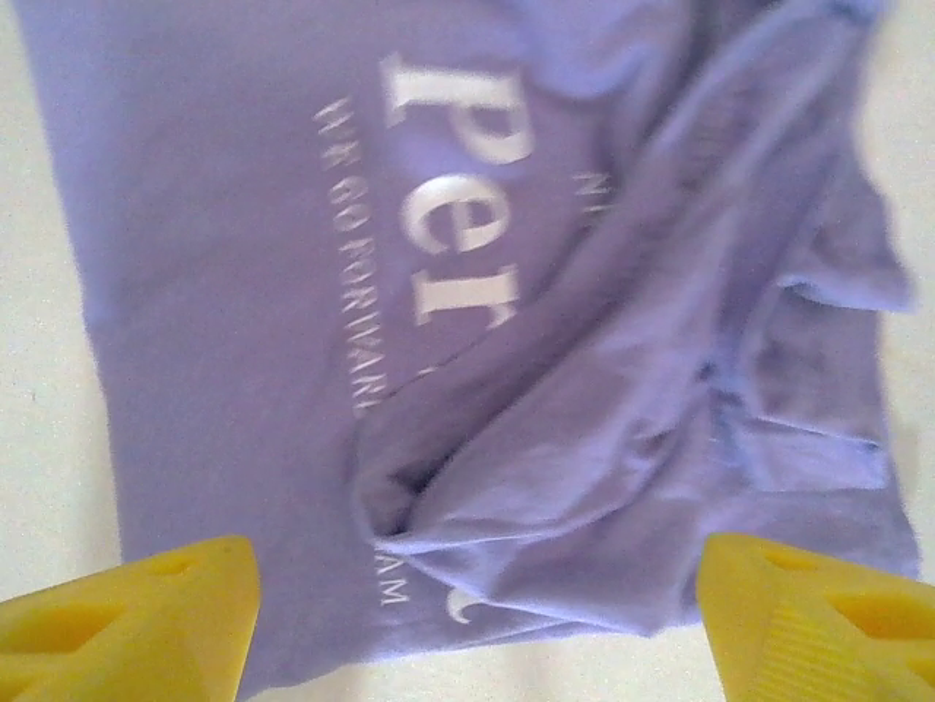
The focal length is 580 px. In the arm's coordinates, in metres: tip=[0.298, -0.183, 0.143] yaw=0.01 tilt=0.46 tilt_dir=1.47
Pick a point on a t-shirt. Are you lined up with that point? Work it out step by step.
T-shirt: pixel (485, 303)
Spot straight below the gripper: (464, 477)
Gap right in the picture ≈ 0.009 m
Gap up in the picture ≈ 0.051 m
Picture right, in the arm's axes = (cos(yaw), sin(yaw)) = (cos(0.01), sin(0.01)) = (1.000, 0.010)
Picture up, in the arm's axes = (-sin(yaw), cos(yaw)) = (-0.010, 1.000)
Move = gap right × picture right + gap up × picture up = 0.009 × (1.000, 0.010) + 0.051 × (-0.010, 1.000) = (0.008, 0.051) m
Target = tip + move = (0.298, -0.183) + (0.008, 0.051) = (0.306, -0.132) m
Length of the move = √(0.008² + 0.051²) = 0.052 m
Lined up (within 0.02 m)? 0.052 ≥ 0.02, so no
